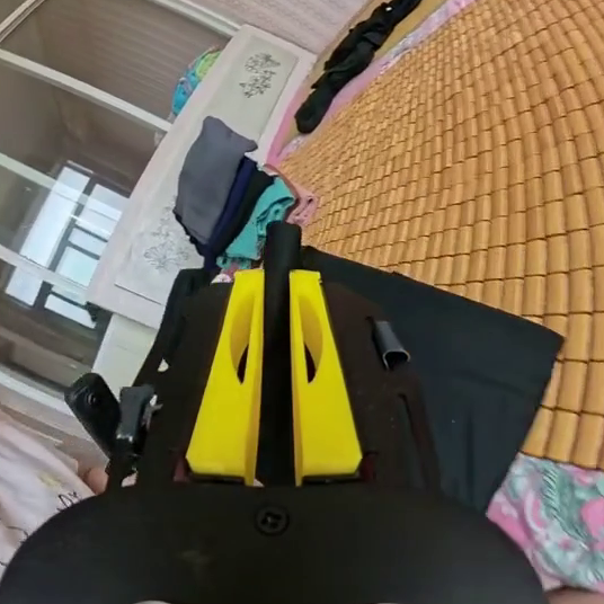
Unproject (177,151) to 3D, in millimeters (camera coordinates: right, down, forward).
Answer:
(-590, -715, 1330)

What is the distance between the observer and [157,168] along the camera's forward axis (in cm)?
130.3

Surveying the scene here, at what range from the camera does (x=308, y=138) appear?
1.140m

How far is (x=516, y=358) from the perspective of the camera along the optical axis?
0.267 meters

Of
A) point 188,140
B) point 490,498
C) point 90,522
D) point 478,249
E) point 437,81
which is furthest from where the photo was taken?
point 188,140

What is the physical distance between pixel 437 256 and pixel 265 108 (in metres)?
1.476

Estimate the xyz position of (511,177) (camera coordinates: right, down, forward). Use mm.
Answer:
(270, -149, 338)

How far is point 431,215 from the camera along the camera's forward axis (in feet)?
1.481

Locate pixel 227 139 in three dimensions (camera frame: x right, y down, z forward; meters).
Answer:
(-0.194, -0.430, 0.754)

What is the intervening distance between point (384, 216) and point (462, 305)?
0.869 ft

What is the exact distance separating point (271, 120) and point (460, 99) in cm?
127.6

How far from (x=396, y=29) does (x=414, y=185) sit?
751 millimetres

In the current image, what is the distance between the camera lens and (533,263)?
28.5 cm

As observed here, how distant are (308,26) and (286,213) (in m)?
1.496

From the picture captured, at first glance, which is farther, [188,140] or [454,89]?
[188,140]

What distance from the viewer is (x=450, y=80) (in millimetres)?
488

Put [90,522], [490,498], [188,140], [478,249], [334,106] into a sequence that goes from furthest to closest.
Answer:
[188,140] > [334,106] > [478,249] > [490,498] > [90,522]

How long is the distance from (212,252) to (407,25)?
3.100ft

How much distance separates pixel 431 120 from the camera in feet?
1.695

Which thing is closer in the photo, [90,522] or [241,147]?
[90,522]

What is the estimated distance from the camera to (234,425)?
68 mm

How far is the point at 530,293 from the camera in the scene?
10.99 inches

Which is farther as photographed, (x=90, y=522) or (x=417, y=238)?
(x=417, y=238)
